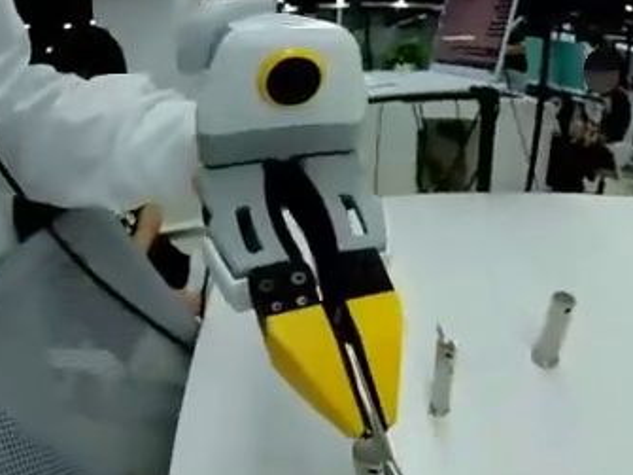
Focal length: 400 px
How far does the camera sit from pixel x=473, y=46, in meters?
0.681 m
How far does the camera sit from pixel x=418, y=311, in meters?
0.365 m
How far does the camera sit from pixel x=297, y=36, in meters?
0.146 m
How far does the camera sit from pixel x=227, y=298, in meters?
0.149 m
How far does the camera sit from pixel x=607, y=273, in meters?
0.393 m
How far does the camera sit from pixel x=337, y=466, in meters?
0.228 m
